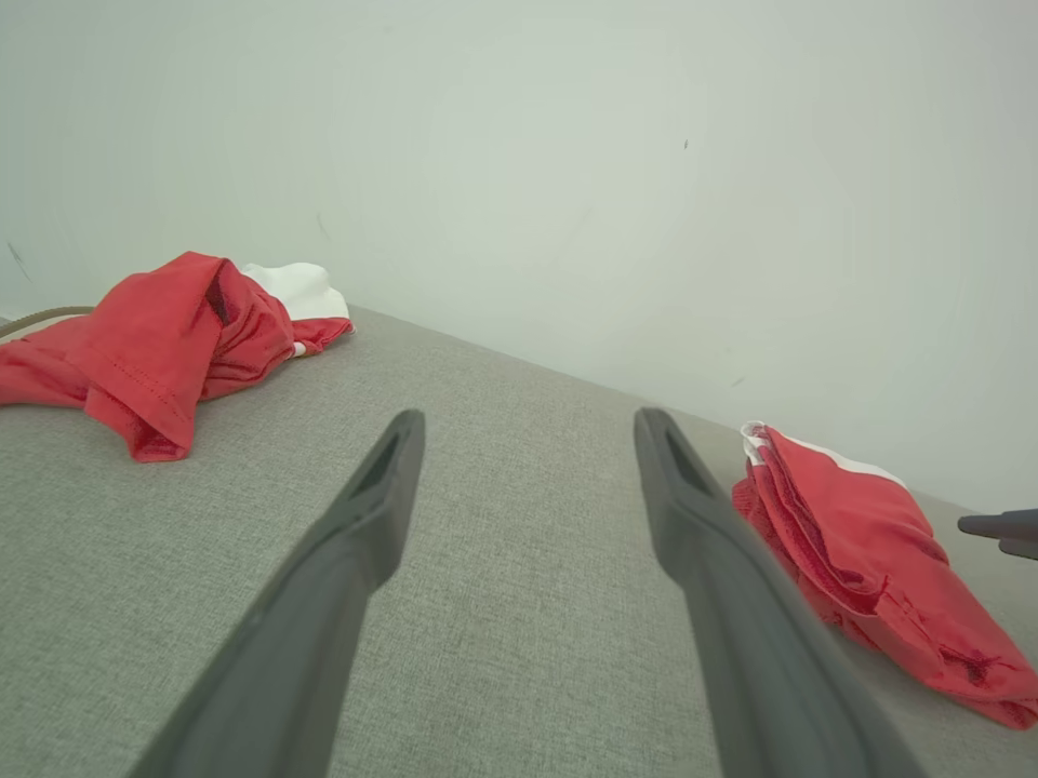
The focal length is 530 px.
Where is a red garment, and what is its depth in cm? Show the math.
Pixel: (183, 338)
Edge pixels: (106, 295), (189, 450)
Size in pixels = √((189 - 106)² + (450 - 295)²) = 176 px
Actual size ≈ 9.8 cm
Depth = focal length × actual size / size in pixels = 530 × 9.8 / 176 = 29.5 cm
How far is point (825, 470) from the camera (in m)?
0.35
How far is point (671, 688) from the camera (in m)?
0.25
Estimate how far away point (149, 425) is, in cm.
26.5
